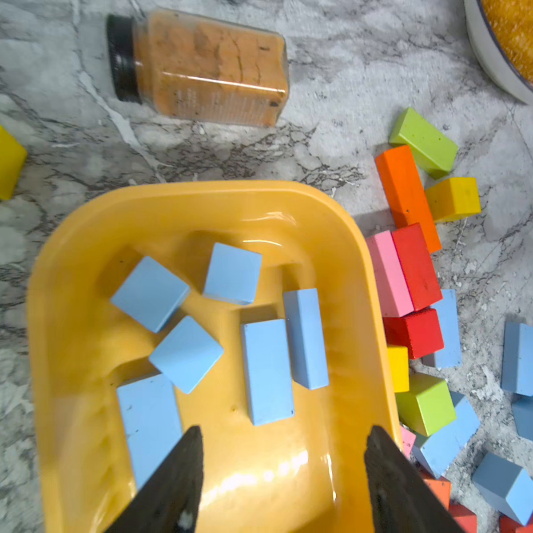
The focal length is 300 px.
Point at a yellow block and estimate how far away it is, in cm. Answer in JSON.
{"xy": [399, 367], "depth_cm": 20.9}
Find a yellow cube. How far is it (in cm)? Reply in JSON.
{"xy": [453, 196], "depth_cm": 24.2}
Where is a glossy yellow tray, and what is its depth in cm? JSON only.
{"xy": [284, 471], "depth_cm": 20.1}
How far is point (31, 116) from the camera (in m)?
0.179
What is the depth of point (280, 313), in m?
0.212
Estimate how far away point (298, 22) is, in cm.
24.5
